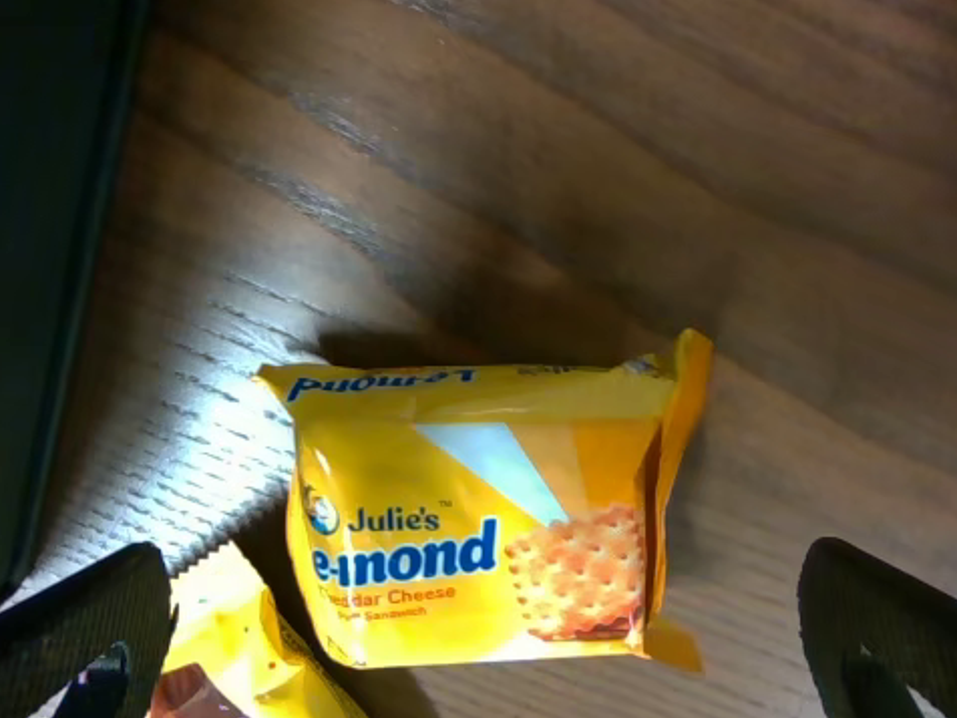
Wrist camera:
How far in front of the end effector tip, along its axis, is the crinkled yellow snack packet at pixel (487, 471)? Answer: 0.6 in.
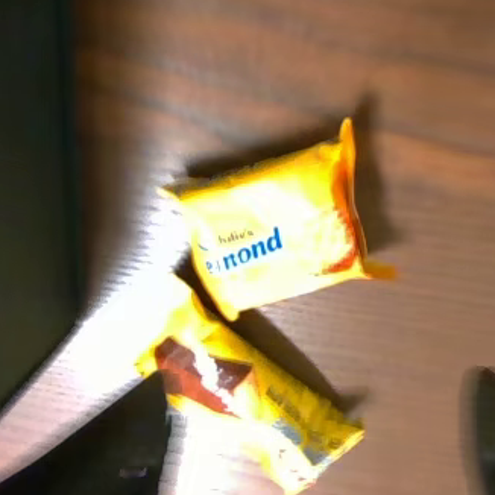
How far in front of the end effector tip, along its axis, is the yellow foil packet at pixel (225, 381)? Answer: 3.4 in.
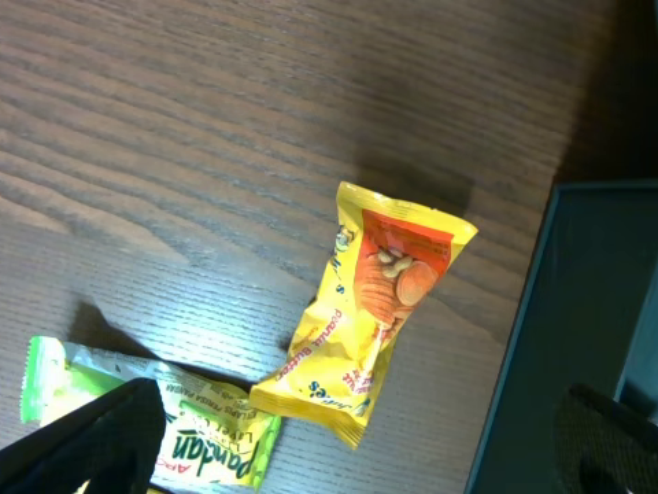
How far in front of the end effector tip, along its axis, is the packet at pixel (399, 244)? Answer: 3.9 in.
